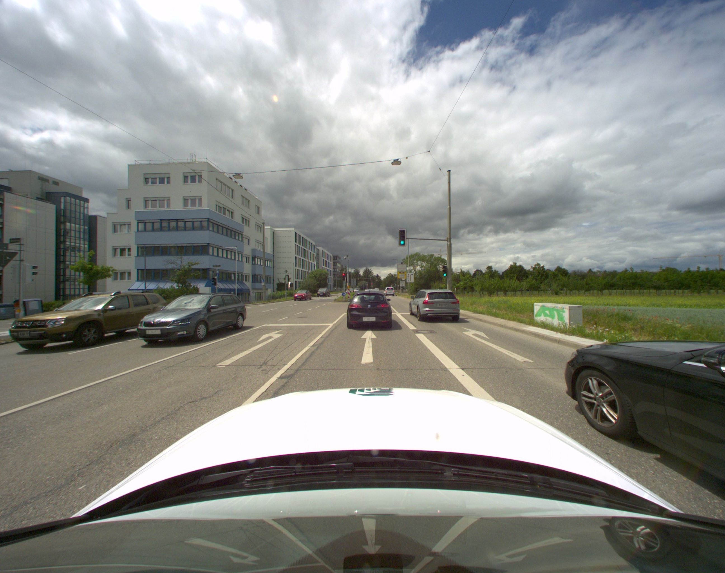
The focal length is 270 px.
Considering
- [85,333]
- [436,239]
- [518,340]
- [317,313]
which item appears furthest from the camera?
[436,239]

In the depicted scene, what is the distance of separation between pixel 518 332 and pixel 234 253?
48216 millimetres

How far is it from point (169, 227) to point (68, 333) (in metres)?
39.6

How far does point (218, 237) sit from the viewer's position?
42.6 meters

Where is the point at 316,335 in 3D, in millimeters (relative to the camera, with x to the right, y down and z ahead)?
(-1646, 1614, 8714)

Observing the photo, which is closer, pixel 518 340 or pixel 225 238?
pixel 518 340

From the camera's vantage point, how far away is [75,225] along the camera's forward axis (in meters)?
49.9

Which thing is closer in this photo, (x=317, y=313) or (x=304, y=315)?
(x=304, y=315)

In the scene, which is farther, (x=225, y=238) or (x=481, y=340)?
(x=225, y=238)

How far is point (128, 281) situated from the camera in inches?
1631

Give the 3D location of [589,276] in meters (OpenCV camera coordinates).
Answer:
(48.87, -1.75, 59.70)

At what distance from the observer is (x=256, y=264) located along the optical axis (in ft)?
182

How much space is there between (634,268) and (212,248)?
83.9 meters

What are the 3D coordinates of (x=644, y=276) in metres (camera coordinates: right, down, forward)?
(59.99, -1.79, 58.78)

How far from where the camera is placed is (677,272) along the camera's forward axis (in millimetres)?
56359

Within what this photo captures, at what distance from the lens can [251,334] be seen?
30.7ft

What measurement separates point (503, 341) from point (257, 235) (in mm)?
58554

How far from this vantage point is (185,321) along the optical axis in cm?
830

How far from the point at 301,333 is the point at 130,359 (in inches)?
175

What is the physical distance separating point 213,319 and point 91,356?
9.87ft

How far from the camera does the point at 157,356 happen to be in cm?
648

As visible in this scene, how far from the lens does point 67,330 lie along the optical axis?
806 centimetres

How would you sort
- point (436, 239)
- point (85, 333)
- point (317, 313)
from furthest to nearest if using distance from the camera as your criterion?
1. point (436, 239)
2. point (317, 313)
3. point (85, 333)
